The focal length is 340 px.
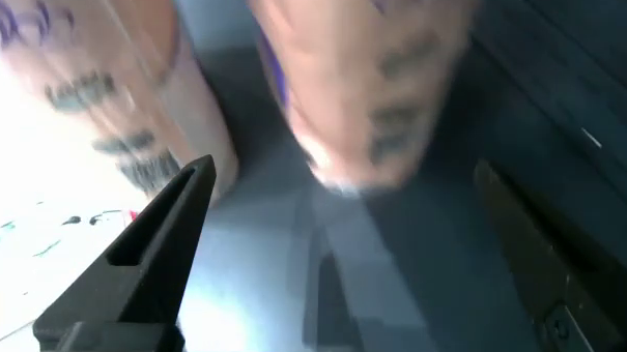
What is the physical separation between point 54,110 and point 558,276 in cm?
16.8

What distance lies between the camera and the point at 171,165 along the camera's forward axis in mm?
182

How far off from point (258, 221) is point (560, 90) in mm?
212

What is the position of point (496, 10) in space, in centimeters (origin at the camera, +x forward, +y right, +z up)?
(23.8, 12.8, 11.5)

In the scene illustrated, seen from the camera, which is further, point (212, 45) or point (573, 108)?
point (212, 45)

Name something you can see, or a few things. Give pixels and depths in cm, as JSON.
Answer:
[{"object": "pinkish pack", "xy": [370, 86], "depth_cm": 14.4}, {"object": "white pack", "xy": [80, 86], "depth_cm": 12.4}]

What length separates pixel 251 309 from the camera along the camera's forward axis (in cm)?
19.5

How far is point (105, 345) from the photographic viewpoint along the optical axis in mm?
61

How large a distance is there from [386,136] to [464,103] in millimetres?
101

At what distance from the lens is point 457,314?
0.620ft

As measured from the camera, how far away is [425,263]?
20.2 cm

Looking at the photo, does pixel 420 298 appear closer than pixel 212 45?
Yes

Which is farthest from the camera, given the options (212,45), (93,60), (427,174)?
(212,45)

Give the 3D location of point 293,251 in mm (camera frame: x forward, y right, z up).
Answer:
(208, -11, -45)

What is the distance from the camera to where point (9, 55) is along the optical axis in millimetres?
107

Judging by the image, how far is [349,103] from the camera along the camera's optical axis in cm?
15.3

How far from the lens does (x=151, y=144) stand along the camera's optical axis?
16.5 centimetres

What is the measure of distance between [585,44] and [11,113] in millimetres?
286
